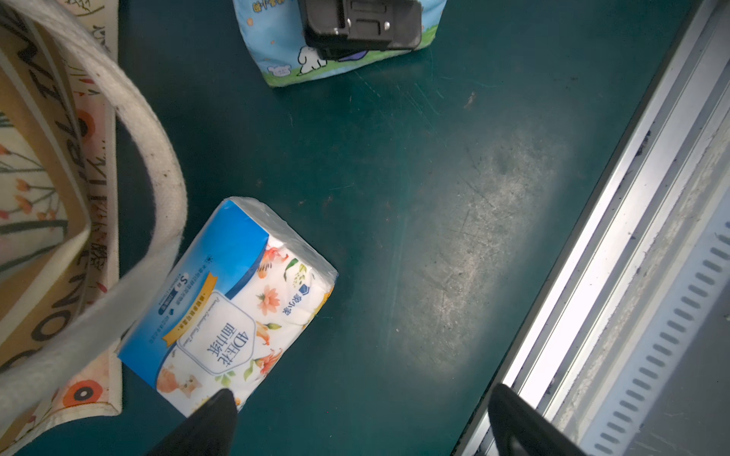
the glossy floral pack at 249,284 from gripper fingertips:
9.2 cm
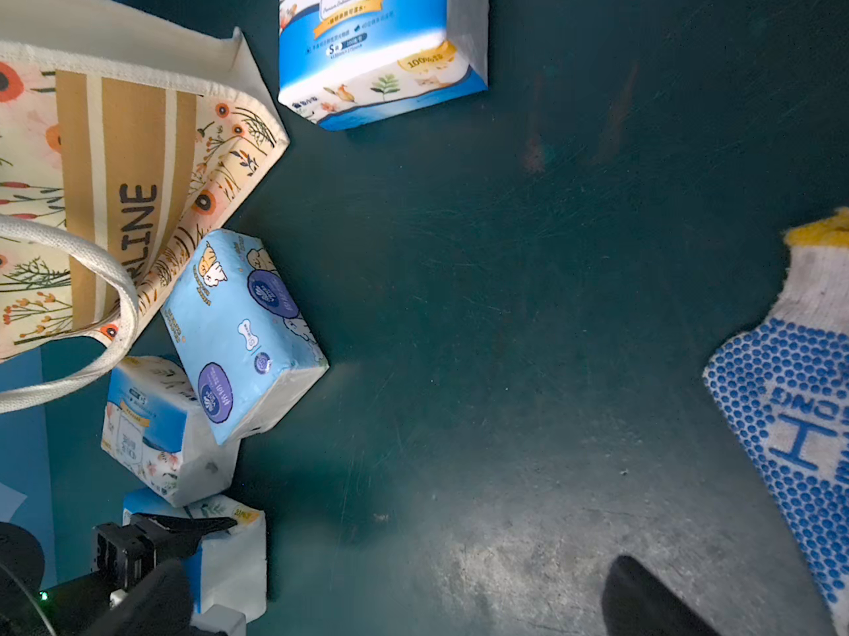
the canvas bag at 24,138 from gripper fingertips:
35.2 cm
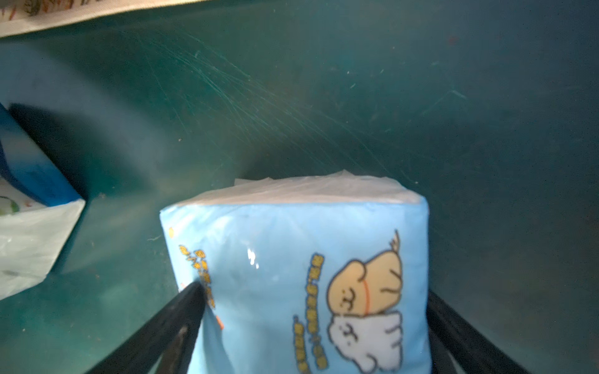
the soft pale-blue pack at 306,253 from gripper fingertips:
4.2 cm
